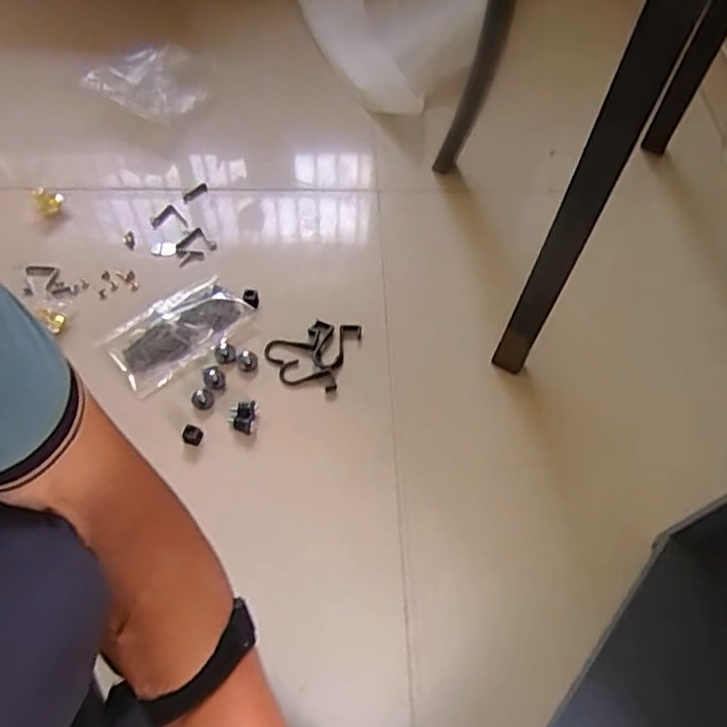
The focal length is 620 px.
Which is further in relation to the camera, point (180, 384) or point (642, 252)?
point (642, 252)

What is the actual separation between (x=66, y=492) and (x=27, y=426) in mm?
50

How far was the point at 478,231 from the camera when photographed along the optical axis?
765mm

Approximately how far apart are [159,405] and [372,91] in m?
0.510

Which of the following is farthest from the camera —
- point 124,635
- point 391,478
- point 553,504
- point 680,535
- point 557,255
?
point 557,255

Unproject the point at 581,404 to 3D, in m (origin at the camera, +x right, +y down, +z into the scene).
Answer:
(0.255, 0.047, 0.726)

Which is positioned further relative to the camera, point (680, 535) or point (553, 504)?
point (553, 504)

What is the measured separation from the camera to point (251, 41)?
928 millimetres

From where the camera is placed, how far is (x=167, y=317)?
2.106 feet

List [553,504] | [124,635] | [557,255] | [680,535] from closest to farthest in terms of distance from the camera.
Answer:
[124,635] < [680,535] < [553,504] < [557,255]

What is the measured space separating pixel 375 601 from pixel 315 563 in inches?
2.35

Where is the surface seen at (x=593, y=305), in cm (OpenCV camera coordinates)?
(28.8, -7.3, 77.7)

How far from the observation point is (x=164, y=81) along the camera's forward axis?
0.775 m

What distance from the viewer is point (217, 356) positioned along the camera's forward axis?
62.0 centimetres

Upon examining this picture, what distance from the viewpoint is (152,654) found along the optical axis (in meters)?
0.331

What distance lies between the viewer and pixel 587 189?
2.407ft

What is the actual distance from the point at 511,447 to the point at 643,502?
0.147 m

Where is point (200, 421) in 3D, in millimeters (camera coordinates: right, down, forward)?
(-154, 55, 584)

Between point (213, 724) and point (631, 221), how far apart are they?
71.8 centimetres

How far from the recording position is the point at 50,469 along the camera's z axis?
0.302 m

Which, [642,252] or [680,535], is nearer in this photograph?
[680,535]

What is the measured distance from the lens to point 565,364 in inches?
29.69

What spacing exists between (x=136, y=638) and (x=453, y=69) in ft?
2.623
